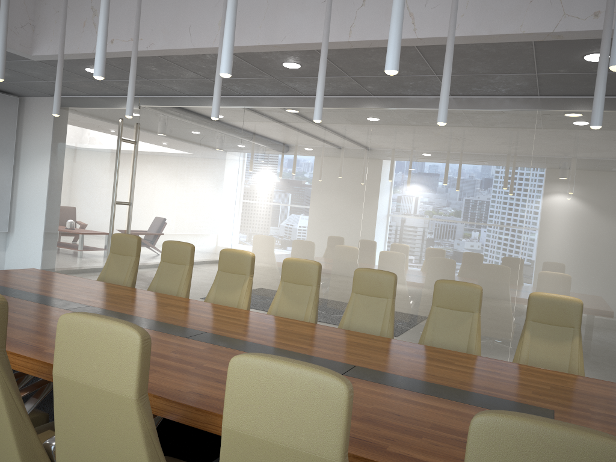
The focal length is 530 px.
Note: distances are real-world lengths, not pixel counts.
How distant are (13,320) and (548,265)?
5413 millimetres

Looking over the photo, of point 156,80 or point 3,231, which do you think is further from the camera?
point 3,231

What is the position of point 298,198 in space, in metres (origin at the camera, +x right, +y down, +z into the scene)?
(-0.13, -0.46, 7.50)

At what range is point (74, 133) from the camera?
30.6ft

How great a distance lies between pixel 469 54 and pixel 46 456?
455 cm

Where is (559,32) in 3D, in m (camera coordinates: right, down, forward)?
(1.97, -1.55, 4.17)

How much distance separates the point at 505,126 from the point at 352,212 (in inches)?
85.5

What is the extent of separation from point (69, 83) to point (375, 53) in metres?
5.36

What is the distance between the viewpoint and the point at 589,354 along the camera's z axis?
5.96 meters

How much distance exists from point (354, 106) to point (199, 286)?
11.7ft

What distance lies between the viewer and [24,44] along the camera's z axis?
6560 mm

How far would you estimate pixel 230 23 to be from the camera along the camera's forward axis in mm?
3071

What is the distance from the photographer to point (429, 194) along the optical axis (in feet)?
22.1

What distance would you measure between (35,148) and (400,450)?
9.53m

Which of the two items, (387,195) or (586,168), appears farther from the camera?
(387,195)

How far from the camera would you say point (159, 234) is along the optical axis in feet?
28.0

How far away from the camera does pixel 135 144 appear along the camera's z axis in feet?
28.7

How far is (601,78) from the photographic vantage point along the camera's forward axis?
345 centimetres

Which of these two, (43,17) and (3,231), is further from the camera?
(3,231)

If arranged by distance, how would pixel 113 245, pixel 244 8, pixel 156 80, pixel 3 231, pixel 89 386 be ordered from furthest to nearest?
pixel 3 231, pixel 156 80, pixel 113 245, pixel 244 8, pixel 89 386

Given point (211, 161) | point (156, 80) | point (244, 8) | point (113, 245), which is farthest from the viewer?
point (211, 161)

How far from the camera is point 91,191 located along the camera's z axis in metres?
9.15

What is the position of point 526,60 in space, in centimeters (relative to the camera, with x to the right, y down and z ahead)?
(203, -159, 496)
